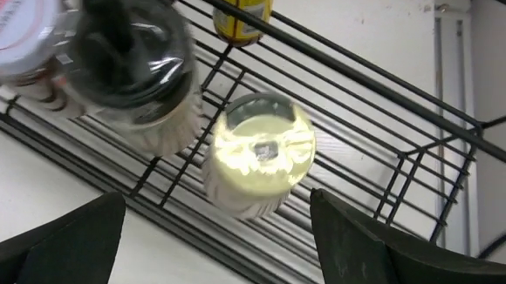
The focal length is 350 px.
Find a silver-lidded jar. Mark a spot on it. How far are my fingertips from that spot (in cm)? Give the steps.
Where the fingertips would meet: pixel (216, 197), depth ≈ 14.9 cm
Silver-lidded jar: pixel (263, 148), depth ≈ 15.2 cm
Forward = object depth - fingertip depth = 15.2 - 14.9 = 0.3 cm
Right of the fingertips ≈ 2.0 cm
Down from the fingertips ≈ -2.1 cm
Distance = √(forward² + right² + down²) = √(0.3² + 2.0² + (-2.1)²) = 2.9 cm
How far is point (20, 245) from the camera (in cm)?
8.8
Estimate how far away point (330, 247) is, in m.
0.12
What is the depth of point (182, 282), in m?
0.38
